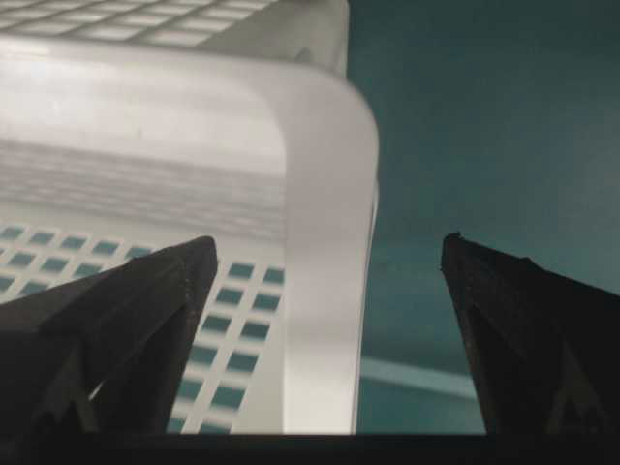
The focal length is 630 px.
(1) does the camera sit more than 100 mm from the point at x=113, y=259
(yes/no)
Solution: Yes
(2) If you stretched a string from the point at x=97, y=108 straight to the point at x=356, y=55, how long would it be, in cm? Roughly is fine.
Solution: ~11 cm
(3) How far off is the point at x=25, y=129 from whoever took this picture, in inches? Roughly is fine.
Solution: The point at x=25, y=129 sits about 11 in away.
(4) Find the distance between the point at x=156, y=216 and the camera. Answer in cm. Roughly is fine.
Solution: Close to 28 cm.
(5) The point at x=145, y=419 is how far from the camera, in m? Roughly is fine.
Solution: 0.12 m from the camera.
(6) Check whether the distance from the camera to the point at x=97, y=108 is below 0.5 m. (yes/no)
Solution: Yes
